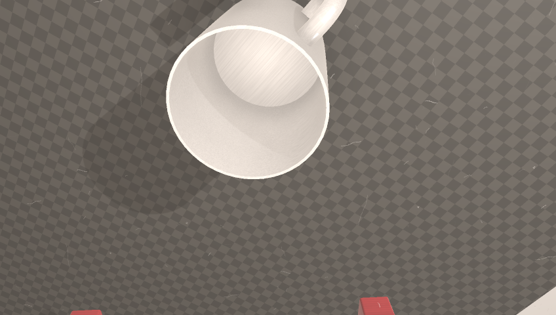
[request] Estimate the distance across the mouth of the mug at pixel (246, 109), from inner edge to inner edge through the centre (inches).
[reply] 3.0
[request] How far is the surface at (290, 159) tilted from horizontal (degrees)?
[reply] 90
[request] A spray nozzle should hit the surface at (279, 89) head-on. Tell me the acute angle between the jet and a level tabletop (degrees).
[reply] 90
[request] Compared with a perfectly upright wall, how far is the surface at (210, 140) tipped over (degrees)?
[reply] 0
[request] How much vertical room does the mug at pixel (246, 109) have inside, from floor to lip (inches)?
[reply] 3.8
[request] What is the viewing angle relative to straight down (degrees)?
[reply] 30
